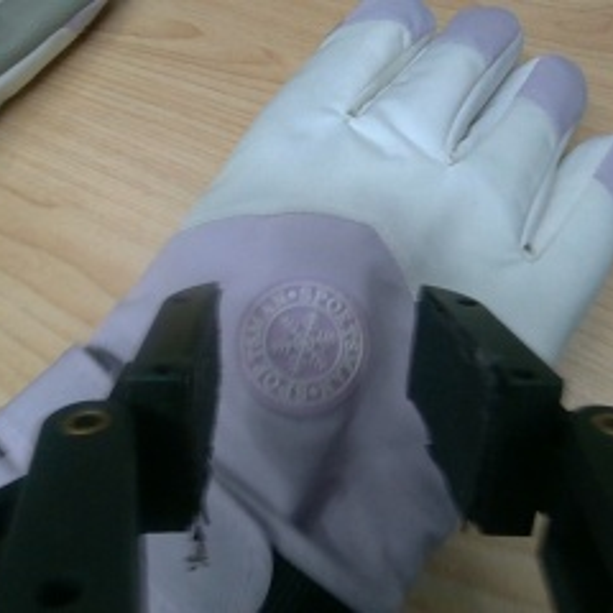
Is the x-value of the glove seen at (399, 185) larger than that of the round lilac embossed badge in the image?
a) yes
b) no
a
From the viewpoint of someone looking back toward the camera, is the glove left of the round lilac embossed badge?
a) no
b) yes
b
